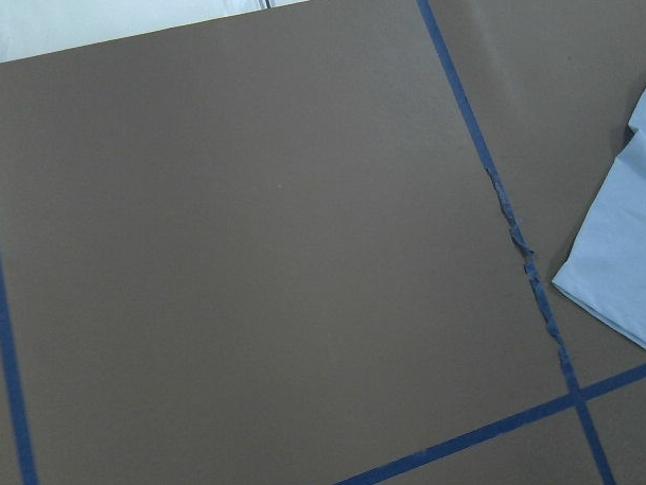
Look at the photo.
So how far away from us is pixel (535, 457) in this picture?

37.9 cm

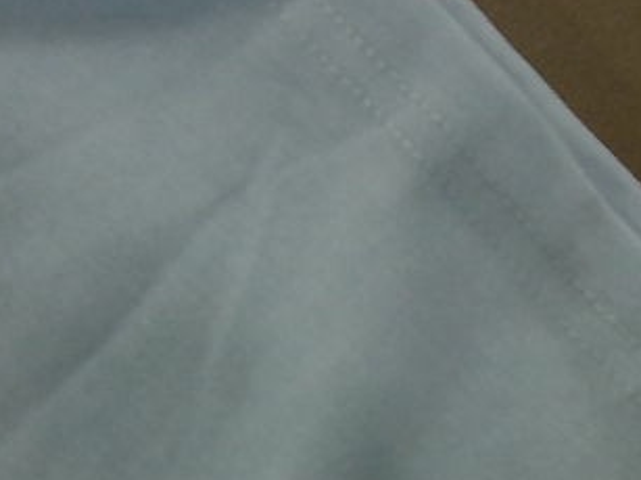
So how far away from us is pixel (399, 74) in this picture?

16.6 cm

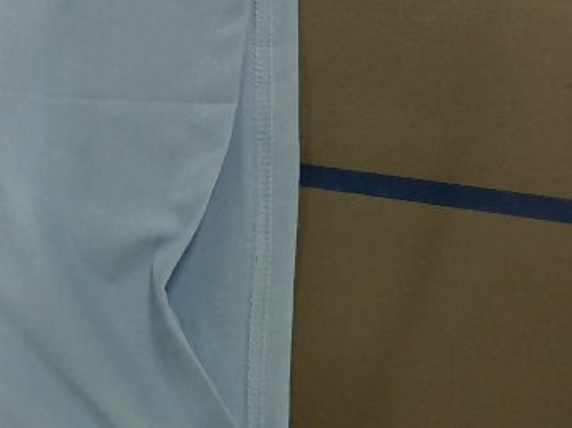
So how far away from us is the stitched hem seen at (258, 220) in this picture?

32.8 cm

